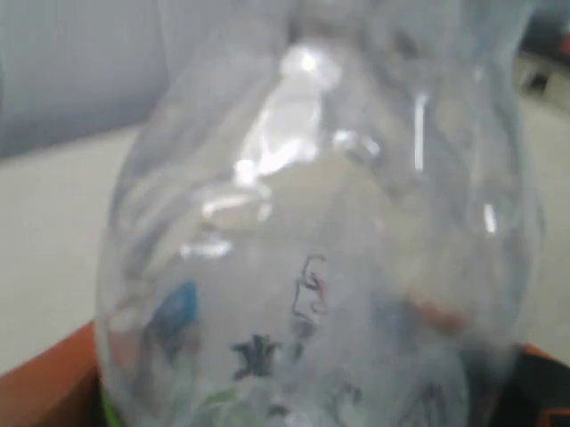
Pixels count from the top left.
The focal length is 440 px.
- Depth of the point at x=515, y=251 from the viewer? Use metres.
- About 0.420 metres.
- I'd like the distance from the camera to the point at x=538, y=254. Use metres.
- 0.420 metres, roughly.
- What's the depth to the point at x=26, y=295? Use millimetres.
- Approximately 346 millimetres.
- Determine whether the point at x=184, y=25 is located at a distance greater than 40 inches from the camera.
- no
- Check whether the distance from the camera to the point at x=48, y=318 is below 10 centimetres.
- no
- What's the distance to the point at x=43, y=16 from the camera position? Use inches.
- About 17.0 inches from the camera.
